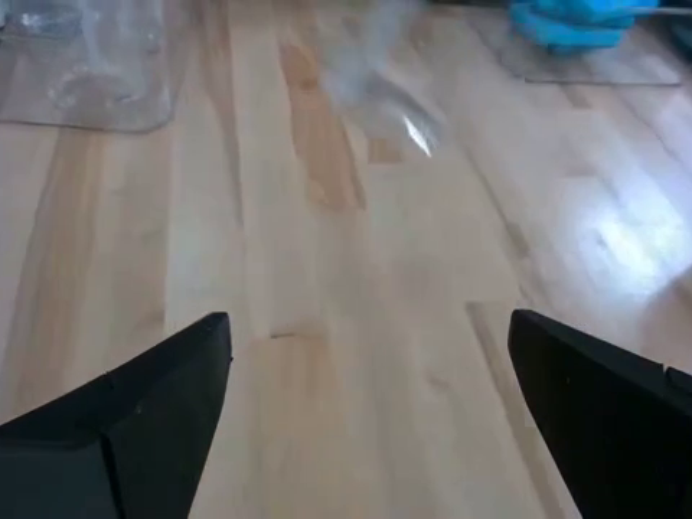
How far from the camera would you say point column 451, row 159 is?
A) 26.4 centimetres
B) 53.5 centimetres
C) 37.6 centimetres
C
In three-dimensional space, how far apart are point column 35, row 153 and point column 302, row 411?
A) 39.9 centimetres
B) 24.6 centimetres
B
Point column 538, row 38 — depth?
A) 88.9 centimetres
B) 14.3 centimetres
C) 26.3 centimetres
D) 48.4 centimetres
D
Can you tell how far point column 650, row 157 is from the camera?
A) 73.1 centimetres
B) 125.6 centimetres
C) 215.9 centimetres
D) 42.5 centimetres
D
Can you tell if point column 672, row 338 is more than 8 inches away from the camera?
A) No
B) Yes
B
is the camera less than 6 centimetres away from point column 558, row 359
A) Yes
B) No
B
